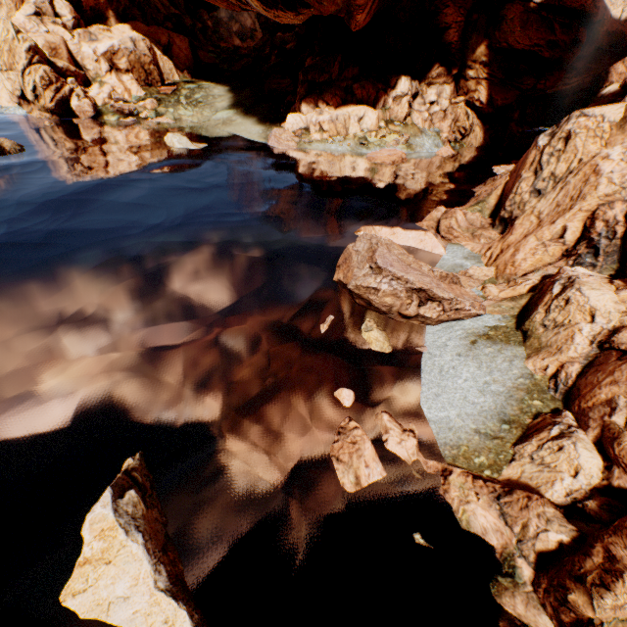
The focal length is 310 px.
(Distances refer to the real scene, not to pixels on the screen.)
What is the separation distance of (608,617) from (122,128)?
4645cm

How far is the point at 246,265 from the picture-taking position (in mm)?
14211

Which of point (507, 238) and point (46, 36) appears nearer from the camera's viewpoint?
point (507, 238)

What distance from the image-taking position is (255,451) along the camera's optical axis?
7.57 metres

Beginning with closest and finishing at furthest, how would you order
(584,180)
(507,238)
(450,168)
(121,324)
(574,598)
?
1. (574,598)
2. (121,324)
3. (584,180)
4. (507,238)
5. (450,168)

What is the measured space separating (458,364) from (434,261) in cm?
748

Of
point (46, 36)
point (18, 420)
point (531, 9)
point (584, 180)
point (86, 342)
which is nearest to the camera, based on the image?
point (18, 420)

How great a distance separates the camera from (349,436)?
7750mm

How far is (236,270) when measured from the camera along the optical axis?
13.8m

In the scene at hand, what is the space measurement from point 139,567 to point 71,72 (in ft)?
174

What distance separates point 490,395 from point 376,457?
3959 millimetres

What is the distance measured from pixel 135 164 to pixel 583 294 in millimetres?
29254

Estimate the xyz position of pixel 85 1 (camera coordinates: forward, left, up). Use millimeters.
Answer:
(41781, 30357, 41585)

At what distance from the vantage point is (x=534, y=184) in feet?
48.0

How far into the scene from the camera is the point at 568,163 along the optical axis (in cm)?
1353

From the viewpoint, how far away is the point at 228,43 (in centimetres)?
5966

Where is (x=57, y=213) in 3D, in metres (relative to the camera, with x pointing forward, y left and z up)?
(17.05, 13.93, 5.46)

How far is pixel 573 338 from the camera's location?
8.62 m

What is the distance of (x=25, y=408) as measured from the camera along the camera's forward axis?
805 centimetres

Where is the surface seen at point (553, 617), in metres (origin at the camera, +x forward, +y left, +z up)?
(5.22, -3.99, -5.07)

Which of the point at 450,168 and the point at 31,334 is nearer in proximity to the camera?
the point at 31,334

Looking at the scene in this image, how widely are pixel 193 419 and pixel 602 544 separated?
27.7 feet

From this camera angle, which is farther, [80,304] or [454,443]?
[80,304]
